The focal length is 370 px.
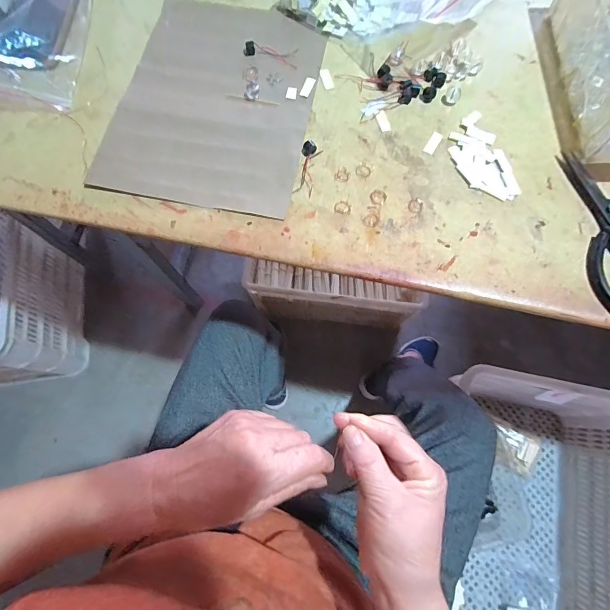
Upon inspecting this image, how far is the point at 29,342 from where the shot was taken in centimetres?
83.7

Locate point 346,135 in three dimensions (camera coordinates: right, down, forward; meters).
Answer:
(0.045, -0.182, 0.395)

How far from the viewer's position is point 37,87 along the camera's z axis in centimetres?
41.0

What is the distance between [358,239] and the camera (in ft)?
1.16

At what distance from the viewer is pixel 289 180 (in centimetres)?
37.5

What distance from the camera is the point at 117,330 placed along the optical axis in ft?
3.67

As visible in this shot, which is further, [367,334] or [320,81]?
[367,334]

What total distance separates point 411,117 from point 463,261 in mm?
175

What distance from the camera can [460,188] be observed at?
1.225 feet

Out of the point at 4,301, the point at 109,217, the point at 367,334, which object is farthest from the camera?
the point at 367,334

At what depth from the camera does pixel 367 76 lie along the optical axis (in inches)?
16.54

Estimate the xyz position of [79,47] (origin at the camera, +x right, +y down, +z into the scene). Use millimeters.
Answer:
(-263, -301, 428)

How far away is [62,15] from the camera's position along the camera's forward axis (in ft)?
1.43

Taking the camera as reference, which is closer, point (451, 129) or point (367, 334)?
point (451, 129)

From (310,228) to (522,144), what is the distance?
0.809 ft

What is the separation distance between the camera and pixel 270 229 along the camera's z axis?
0.36 meters

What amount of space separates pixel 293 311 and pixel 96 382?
60.1 cm

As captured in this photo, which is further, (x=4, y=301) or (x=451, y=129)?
(x=4, y=301)

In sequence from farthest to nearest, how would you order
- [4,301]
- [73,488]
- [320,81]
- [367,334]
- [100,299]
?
[100,299]
[367,334]
[4,301]
[320,81]
[73,488]

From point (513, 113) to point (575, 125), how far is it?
0.06 meters

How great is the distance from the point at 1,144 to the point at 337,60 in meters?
0.38

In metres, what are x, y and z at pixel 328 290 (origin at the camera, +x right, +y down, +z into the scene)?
(0.062, -0.038, 0.957)
